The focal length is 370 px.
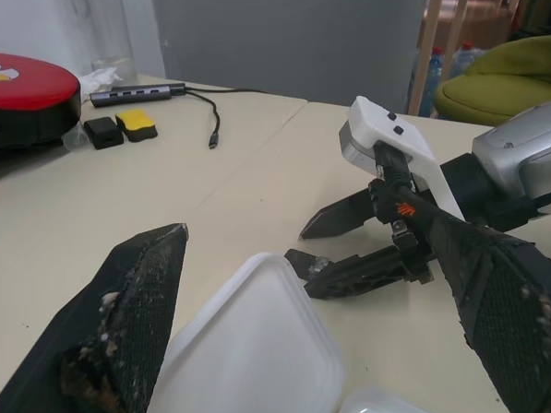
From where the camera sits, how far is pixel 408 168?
0.21m

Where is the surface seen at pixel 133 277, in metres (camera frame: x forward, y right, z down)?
(0.068, -0.026, 0.013)

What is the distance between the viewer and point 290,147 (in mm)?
445

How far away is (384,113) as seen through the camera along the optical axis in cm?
22.2

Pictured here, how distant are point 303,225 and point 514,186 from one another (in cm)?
16.0

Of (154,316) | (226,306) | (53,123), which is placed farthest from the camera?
(53,123)

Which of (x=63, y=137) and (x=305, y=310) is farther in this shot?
(x=63, y=137)

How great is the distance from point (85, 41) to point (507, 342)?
2.435 ft

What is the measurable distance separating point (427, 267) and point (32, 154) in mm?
451

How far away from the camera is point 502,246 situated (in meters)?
0.07

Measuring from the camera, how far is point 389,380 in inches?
8.00

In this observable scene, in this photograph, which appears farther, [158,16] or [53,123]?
[158,16]

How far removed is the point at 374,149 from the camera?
0.20m

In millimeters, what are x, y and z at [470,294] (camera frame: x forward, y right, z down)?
(81, 44, 20)

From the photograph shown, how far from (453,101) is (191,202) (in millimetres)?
770

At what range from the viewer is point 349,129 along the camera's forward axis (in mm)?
214

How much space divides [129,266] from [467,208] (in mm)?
206

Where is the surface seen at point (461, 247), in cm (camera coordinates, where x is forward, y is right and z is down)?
(8.5, 4.4, 1.0)

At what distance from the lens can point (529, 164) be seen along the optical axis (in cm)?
19.9

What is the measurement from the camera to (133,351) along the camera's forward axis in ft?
0.21

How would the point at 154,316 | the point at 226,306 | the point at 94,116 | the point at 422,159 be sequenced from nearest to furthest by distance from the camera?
the point at 154,316 → the point at 226,306 → the point at 422,159 → the point at 94,116

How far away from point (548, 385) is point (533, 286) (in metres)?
0.02

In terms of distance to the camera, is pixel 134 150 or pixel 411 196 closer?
pixel 411 196
